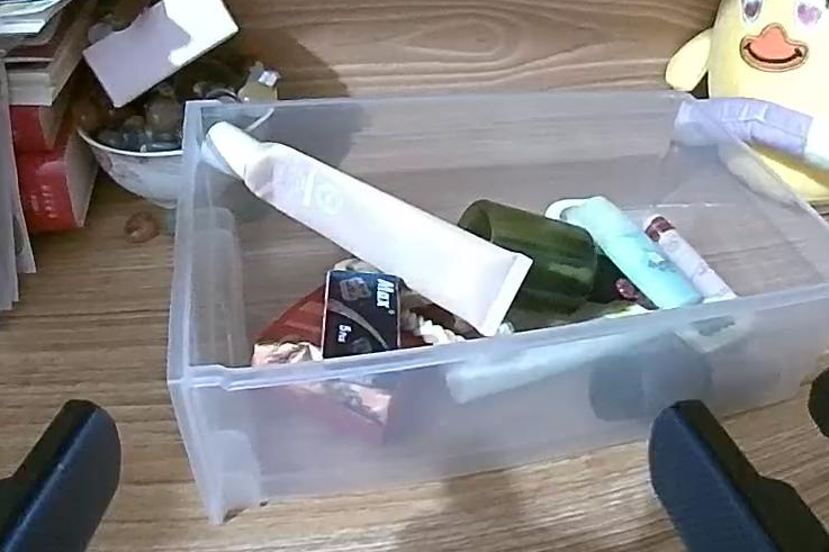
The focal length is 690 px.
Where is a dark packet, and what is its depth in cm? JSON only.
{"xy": [365, 313], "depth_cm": 24.8}
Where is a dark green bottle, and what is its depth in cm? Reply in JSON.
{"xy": [539, 256], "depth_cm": 27.5}
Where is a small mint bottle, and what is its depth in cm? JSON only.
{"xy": [634, 251], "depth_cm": 28.7}
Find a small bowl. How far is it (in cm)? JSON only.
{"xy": [146, 166], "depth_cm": 31.8}
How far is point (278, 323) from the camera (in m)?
0.26
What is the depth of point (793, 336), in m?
0.23
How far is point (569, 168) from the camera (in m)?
0.36
